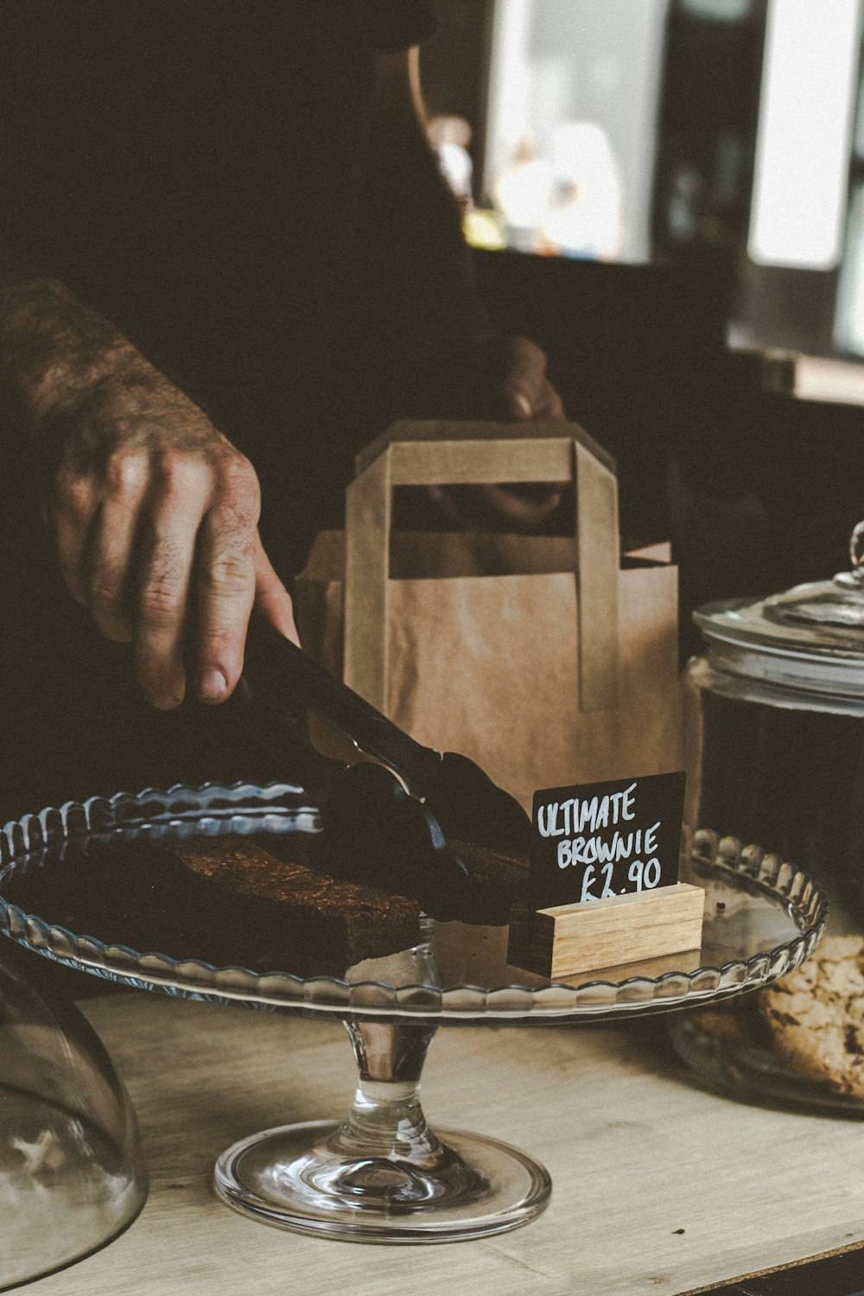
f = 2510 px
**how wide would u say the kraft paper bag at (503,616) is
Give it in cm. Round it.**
Around 19 centimetres.

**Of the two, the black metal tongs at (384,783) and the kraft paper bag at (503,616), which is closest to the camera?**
The black metal tongs.

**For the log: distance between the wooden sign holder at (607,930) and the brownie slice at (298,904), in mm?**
Around 116 millimetres.

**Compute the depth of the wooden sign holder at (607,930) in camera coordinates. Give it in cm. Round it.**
Around 93 centimetres.

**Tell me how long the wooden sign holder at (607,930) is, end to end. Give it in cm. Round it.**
Around 7 centimetres.

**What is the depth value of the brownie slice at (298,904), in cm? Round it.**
Around 93 centimetres.

